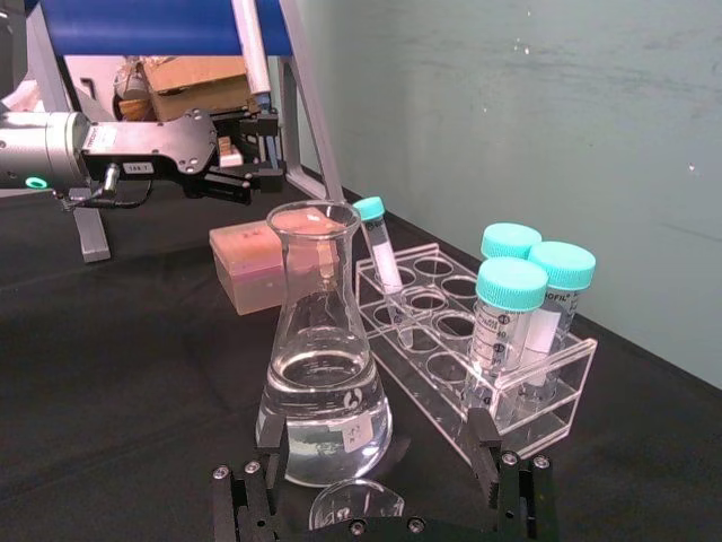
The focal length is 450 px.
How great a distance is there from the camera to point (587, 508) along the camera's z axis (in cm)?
24.4

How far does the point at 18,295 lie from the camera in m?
0.433

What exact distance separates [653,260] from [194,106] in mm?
1671

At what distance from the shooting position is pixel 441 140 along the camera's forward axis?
1037 mm

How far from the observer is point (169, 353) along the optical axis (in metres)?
0.357

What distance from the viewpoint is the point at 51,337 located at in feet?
1.234

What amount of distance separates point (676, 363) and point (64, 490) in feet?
2.702

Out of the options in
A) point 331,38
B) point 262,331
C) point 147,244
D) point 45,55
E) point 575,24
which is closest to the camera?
point 262,331

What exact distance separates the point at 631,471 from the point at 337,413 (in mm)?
183

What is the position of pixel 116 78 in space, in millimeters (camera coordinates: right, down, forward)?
(-1141, -912, 2071)

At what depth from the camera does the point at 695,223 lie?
635 millimetres

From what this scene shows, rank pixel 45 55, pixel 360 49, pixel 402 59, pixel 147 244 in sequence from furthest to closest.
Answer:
pixel 360 49 → pixel 402 59 → pixel 147 244 → pixel 45 55

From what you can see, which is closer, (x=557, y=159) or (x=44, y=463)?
(x=44, y=463)

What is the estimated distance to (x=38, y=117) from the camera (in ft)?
1.062

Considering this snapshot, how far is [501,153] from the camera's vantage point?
0.897 metres

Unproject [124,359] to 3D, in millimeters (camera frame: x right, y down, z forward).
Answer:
(-186, 69, 350)

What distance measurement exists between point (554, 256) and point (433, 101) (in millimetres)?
878

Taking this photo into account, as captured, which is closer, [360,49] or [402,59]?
[402,59]

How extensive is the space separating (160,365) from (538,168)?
0.745 metres

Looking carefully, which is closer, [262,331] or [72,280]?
[262,331]

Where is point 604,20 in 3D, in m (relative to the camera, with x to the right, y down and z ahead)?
(0.371, -0.381, 0.666)

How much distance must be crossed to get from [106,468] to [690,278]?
2.519ft

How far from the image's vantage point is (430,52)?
3.252 ft
